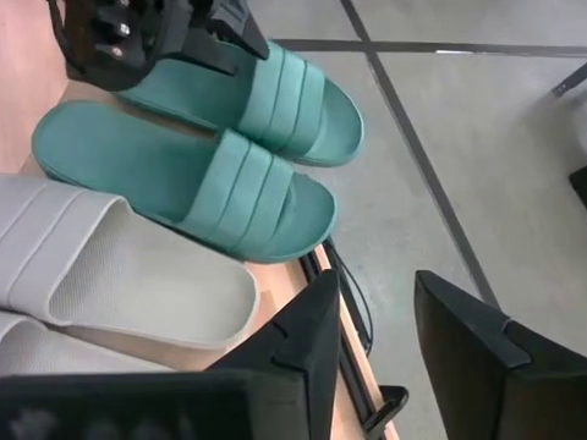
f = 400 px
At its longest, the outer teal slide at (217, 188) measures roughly 25.2 centimeters.
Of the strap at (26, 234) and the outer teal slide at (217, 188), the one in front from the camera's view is the strap.
